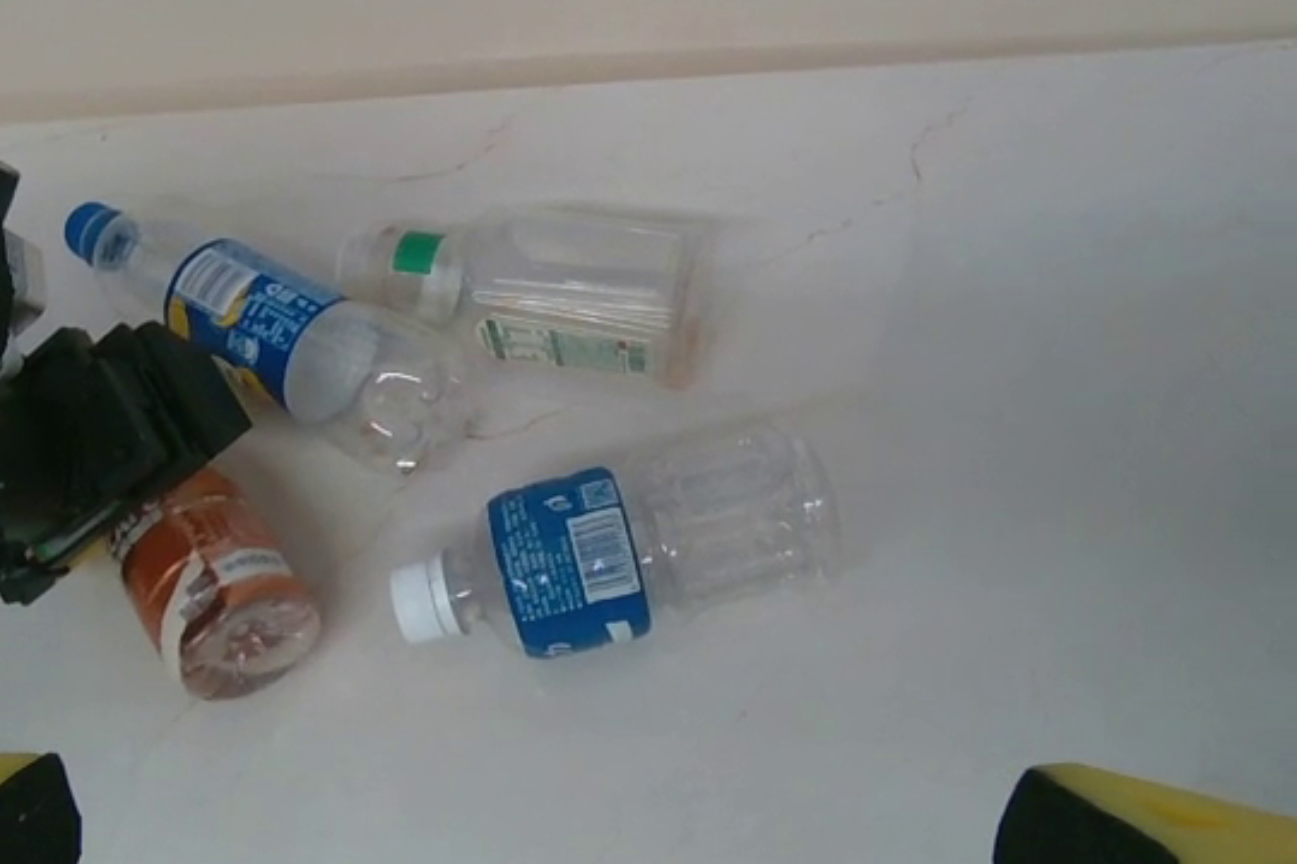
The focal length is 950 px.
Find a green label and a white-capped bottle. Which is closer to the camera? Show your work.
Green label: at (417, 251), depth ≈ 41.5 cm
White-capped bottle: at (715, 516), depth ≈ 36.2 cm
Compare the depths: 36.2 < 41.5
Closer to the camera: white-capped bottle
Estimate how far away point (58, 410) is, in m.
0.32
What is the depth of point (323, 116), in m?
0.54
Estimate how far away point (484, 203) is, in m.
0.49
